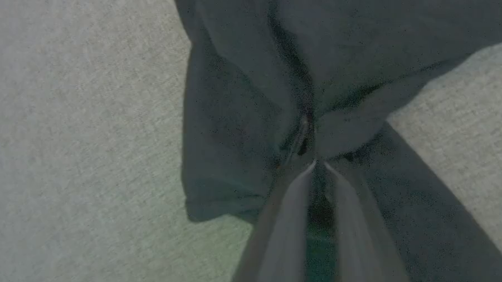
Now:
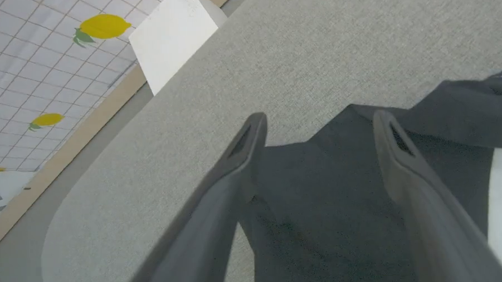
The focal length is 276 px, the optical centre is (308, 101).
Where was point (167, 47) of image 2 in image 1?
out of view
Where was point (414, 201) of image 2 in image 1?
on the gripper
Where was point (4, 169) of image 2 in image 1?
out of view
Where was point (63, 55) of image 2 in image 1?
out of view
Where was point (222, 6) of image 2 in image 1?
out of view
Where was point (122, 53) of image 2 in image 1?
out of view
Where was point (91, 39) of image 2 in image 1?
out of view
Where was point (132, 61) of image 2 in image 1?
out of view
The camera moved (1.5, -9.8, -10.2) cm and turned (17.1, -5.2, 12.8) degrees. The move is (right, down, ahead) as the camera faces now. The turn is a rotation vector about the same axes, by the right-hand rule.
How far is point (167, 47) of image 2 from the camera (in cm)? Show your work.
In image 1: out of view, so can't triangulate
Depth ≈ 67.1 cm
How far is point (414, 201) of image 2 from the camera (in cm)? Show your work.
In image 1: it moves with the camera, so can't triangulate
Depth ≈ 7.3 cm
